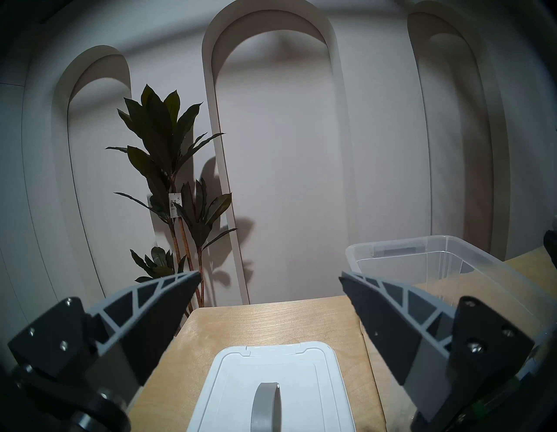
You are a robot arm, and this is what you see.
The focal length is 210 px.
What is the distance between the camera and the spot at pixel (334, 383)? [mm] 273 mm.
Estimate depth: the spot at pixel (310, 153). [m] 1.410 m.
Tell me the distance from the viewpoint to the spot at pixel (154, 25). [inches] 42.6 in.
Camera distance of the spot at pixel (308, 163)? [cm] 142.2 cm.
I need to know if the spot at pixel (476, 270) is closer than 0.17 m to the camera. Nope.
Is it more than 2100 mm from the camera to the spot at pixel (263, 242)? Nope.
